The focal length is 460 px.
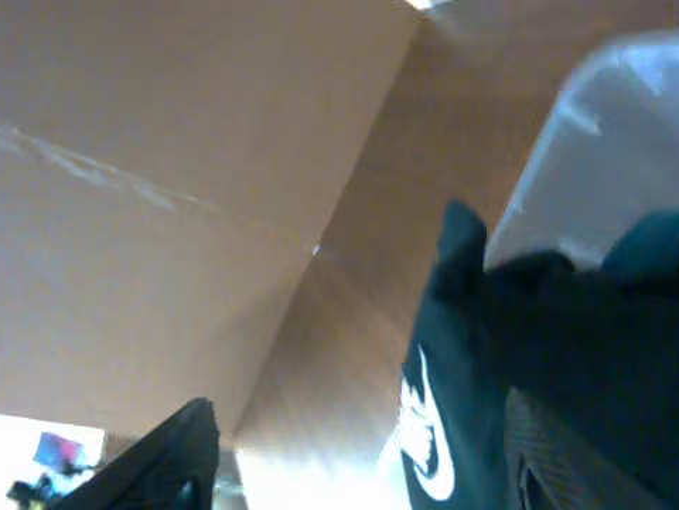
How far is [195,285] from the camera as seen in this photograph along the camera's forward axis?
72.4 centimetres

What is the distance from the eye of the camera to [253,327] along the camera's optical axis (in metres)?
0.788

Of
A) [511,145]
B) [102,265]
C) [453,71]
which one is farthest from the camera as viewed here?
[102,265]

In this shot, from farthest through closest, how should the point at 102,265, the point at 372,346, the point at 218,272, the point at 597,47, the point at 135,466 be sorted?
the point at 218,272
the point at 102,265
the point at 372,346
the point at 597,47
the point at 135,466

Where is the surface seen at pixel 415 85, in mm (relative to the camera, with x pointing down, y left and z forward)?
(-248, -111, 672)

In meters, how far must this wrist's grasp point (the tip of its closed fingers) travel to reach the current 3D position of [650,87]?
0.228

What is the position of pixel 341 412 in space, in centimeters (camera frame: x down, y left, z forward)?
(19.2, -0.3, 55.8)

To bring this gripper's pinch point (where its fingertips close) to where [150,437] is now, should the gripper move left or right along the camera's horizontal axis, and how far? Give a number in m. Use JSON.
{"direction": "left", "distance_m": 0.030}

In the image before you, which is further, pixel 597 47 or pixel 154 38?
pixel 154 38

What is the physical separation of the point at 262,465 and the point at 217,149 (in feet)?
1.562

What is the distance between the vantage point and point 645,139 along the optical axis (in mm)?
245

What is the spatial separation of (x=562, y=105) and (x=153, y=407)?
2.469 feet

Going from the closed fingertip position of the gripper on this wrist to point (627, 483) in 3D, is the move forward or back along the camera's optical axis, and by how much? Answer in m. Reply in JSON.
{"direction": "back", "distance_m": 0.035}

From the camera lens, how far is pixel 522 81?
47.8cm

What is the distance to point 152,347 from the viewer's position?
2.396 feet

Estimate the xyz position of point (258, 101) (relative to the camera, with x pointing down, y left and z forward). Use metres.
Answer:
(-0.226, 0.119, 0.674)

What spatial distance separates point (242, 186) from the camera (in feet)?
2.306

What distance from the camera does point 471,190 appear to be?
1.609 feet

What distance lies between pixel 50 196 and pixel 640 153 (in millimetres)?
664

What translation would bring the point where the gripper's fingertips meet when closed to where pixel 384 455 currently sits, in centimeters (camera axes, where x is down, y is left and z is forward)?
(17.0, -4.6, 37.4)

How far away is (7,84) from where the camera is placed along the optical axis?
0.562 meters

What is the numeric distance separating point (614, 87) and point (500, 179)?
0.761ft

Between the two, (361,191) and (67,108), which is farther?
(361,191)

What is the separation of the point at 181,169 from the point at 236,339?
29.7cm

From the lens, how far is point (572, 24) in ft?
1.455

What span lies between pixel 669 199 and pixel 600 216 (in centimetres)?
4.5
